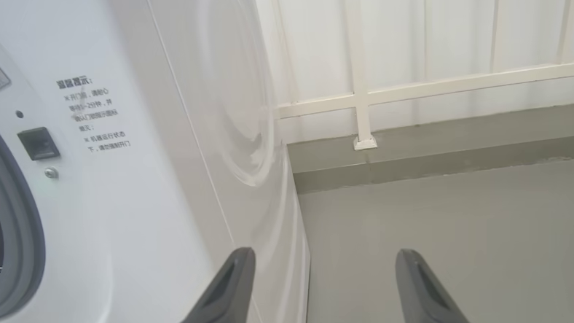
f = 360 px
The point at (426, 105) sits deeper in the scene than the point at (25, 271), by 93 centimeters.
The point at (39, 94) has a depth from the camera of 24 centimeters.
The scene depth at the point at (85, 6) is 22 centimeters.
The point at (494, 70) and the point at (259, 112) differ in depth, and the closer of them is the point at (259, 112).
The point at (308, 31) sits 113 centimeters from the camera.
The 3D distance between the point at (85, 6) and the point at (25, 271) comes to 25 centimeters.
The segment joining the point at (39, 94) and the point at (259, 112) has a length of 31 centimeters.
